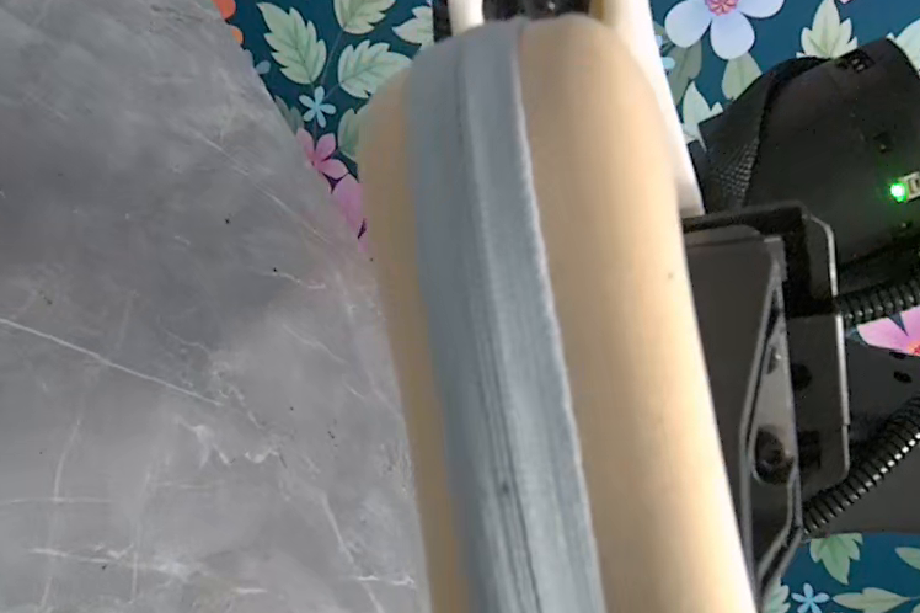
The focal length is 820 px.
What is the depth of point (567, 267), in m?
0.10
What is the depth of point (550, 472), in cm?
9.6
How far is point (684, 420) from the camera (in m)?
0.10
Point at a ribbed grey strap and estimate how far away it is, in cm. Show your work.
Pixel: (513, 453)
Edges: (460, 540), (588, 521)
Size in the image = √((588 - 460)² + (540 - 521)²) = 129 px
Real size ≈ 1.5 cm
Depth = focal length · real size / size in the image = 820 · 1.5 / 129 = 9.5 cm
